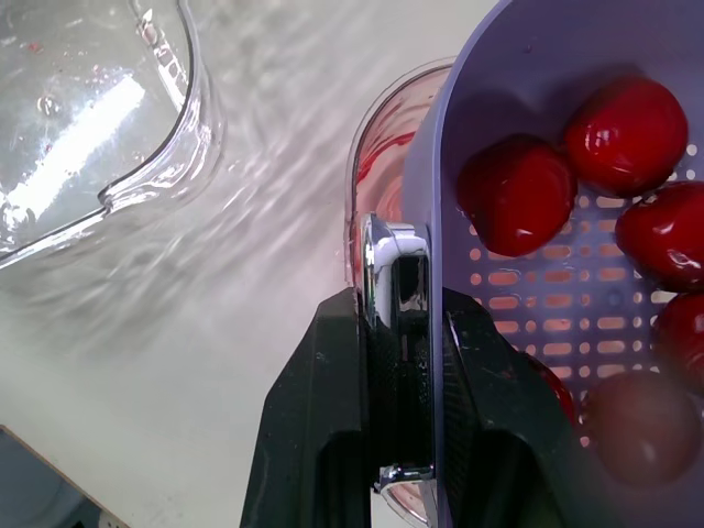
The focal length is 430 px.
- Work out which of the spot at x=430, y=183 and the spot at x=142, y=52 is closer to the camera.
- the spot at x=430, y=183
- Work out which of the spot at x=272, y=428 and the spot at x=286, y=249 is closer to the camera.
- the spot at x=272, y=428
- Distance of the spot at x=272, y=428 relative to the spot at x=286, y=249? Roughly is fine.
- My estimate is 0.15 m.
